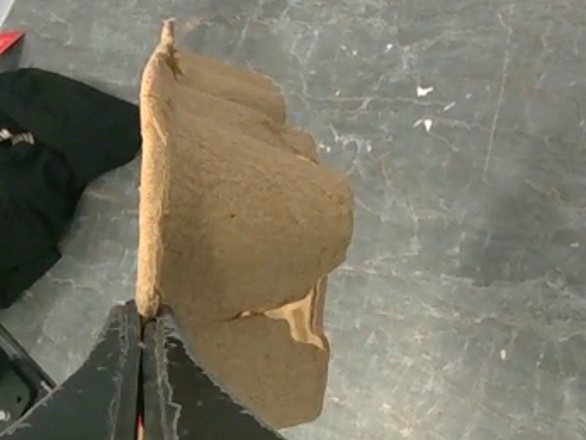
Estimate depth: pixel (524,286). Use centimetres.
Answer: Along the camera's viewing axis, pixel (524,286) is 46.7 centimetres out.
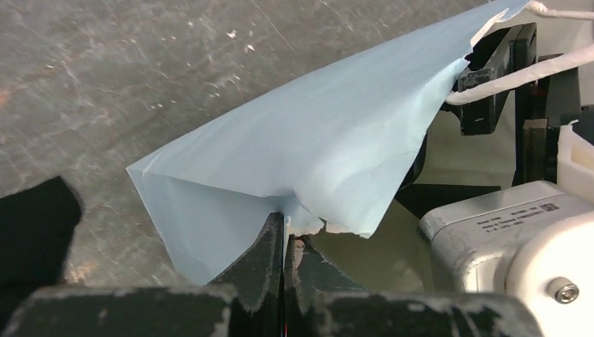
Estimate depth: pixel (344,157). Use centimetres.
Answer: Along the camera's viewing axis, pixel (344,157) is 13.1 centimetres out.
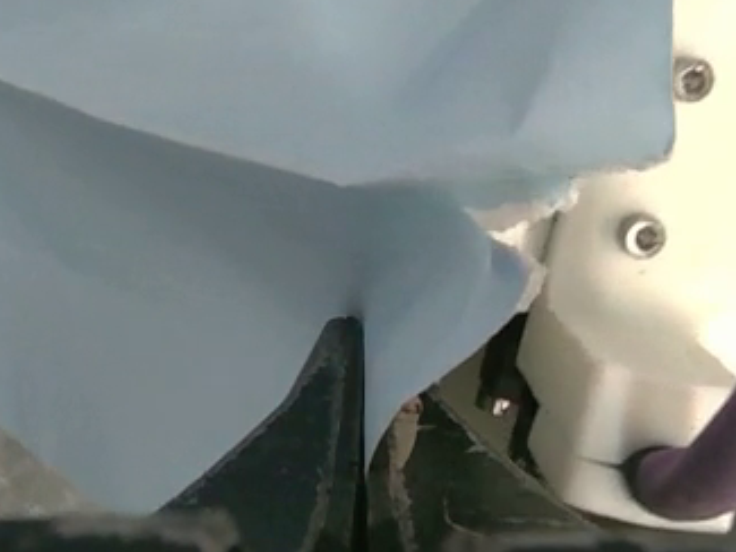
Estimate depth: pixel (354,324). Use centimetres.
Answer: Along the camera's viewing axis, pixel (354,324) is 14.0 centimetres out.
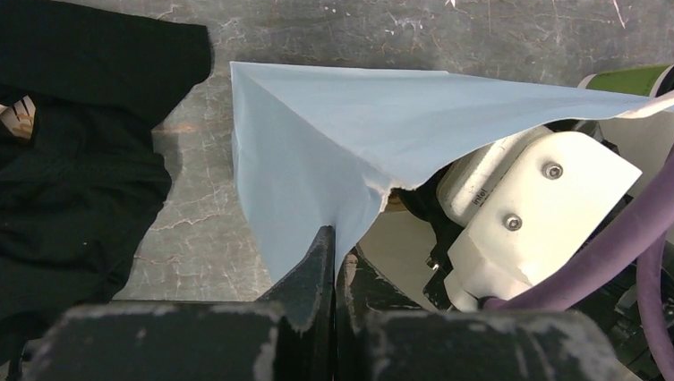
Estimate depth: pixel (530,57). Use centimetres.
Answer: Along the camera's viewing axis, pixel (530,57) is 42.4 centimetres out.
